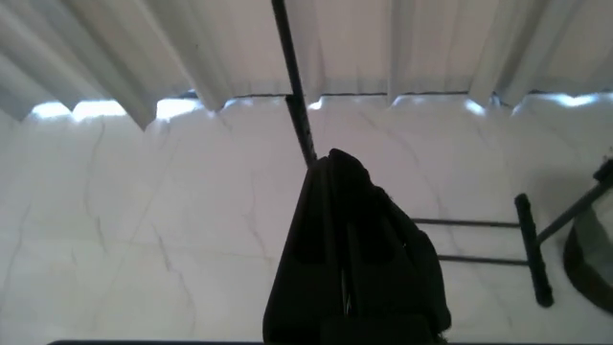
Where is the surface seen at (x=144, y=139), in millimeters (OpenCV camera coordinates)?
(-883, -193, 1695)

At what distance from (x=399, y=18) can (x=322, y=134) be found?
60.8 centimetres

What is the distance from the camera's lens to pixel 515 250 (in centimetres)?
111.3

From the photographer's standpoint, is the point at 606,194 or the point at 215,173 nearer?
the point at 606,194

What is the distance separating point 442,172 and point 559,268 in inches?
20.34

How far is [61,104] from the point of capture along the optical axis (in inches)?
77.12

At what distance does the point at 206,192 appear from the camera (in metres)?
1.463

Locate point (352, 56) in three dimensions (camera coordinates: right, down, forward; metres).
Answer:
(0.228, -0.562, 1.470)

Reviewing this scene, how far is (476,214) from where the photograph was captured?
3.967ft

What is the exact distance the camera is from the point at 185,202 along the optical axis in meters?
1.452

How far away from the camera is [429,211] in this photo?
1.249 meters

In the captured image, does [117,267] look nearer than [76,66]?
Yes

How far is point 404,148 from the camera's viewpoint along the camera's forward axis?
1429mm

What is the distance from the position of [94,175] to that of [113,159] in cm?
12.4

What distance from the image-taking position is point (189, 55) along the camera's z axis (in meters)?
1.435

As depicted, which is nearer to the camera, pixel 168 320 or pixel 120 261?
pixel 168 320

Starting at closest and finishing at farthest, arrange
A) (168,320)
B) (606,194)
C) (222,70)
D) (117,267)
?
(606,194)
(168,320)
(117,267)
(222,70)

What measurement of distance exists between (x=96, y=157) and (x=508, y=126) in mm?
2092

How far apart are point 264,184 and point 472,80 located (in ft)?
3.567

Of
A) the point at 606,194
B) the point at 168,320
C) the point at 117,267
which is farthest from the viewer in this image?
the point at 117,267

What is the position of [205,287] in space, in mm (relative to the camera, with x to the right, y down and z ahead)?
(-391, 447, 1217)

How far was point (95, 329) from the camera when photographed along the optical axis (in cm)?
119.0

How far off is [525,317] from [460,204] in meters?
0.431
